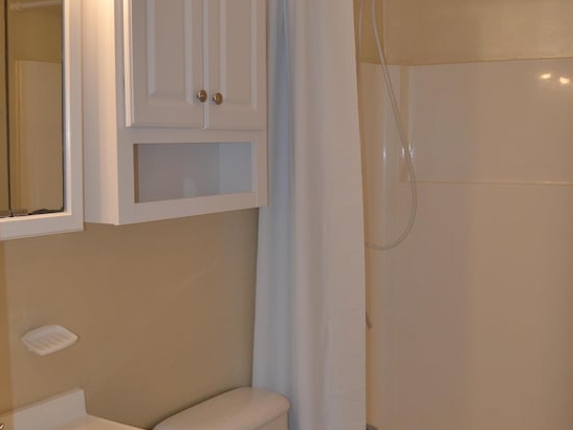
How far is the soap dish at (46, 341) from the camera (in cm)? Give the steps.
Edge pixels: (24, 348), (73, 332)
Real size ≈ 11.6 cm
Apparent size = sqrt((73 - 24)^2 + (348 - 332)^2) = 52 px
Focal length ≈ 800 px
Depth = focal length * real size / apparent size = 800 * 11.6 / 52 = 178.5 cm
